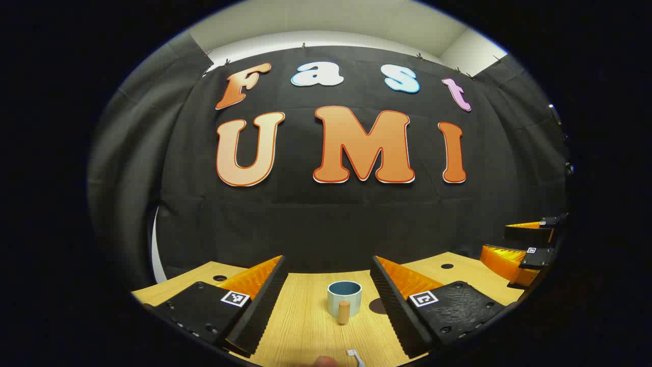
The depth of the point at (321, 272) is 59.2 cm.
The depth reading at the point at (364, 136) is 57.7 cm.
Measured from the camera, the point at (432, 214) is 58.8 cm away.
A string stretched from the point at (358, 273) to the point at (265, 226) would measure 44.5 cm.
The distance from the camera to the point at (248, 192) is 58.1 cm.
